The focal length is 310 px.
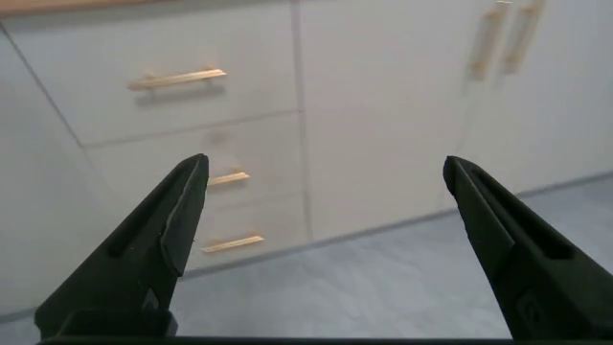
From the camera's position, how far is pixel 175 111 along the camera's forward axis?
1.913ft

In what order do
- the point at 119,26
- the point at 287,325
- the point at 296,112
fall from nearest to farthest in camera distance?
1. the point at 119,26
2. the point at 296,112
3. the point at 287,325

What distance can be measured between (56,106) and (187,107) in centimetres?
20.3

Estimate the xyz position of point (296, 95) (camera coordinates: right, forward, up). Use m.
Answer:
(-0.015, 0.638, 0.157)

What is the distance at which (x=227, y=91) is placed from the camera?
587mm

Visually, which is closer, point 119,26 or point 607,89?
point 119,26

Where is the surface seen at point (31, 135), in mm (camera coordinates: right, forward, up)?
(-471, 539, 64)

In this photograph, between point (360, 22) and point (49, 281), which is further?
point (49, 281)

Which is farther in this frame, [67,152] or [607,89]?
[607,89]

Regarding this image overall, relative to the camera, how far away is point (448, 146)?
34.67 inches

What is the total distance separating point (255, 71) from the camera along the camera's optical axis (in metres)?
0.578

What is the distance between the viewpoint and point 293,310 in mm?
917

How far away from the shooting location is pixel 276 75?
59.5 cm

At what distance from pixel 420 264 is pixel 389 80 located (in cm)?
61.8

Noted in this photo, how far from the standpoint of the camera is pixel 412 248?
3.388ft

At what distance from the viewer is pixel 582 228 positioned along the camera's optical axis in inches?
43.08

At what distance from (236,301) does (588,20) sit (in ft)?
3.703

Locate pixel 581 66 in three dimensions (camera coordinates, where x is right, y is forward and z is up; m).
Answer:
(0.711, 0.794, 0.272)

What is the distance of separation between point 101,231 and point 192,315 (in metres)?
0.358

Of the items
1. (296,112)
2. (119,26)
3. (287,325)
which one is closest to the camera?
(119,26)

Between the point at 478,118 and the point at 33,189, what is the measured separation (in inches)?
40.70

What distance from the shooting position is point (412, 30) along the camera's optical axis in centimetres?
61.5

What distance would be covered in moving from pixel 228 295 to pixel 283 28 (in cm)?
76.1
